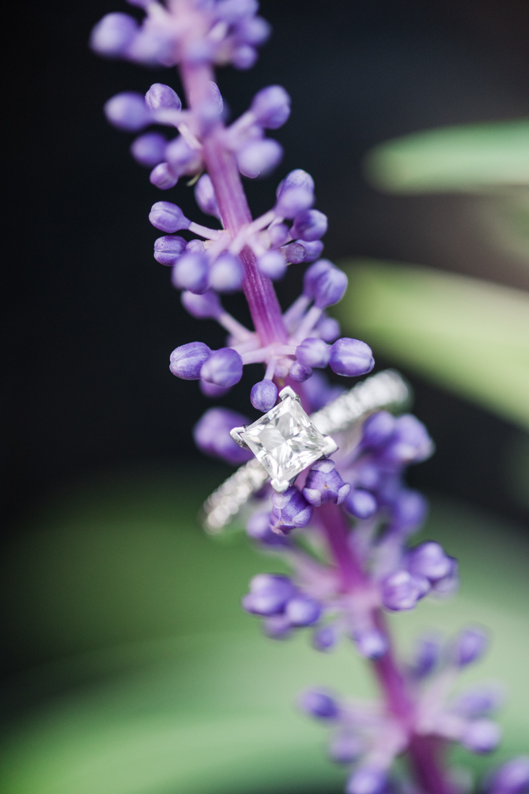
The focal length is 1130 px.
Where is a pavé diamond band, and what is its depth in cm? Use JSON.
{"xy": [322, 426], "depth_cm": 9.0}
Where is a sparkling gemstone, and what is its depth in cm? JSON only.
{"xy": [285, 442], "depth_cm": 8.3}
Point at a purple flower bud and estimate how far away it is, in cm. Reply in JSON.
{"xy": [221, 435], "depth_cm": 9.5}
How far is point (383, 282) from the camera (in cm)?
12.5
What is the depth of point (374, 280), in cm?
12.5
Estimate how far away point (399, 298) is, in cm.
12.3
